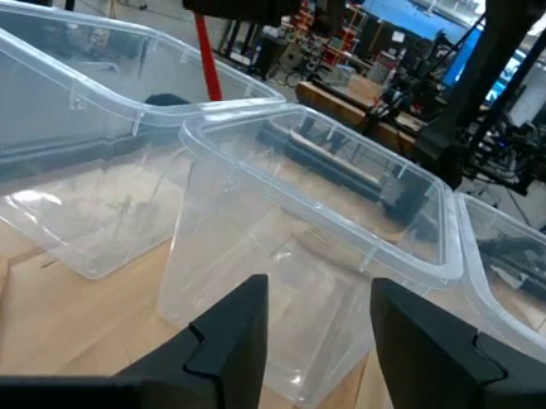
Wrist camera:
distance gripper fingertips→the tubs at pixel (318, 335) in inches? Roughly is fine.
6 in.
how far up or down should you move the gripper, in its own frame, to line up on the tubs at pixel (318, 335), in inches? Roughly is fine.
4 in down.
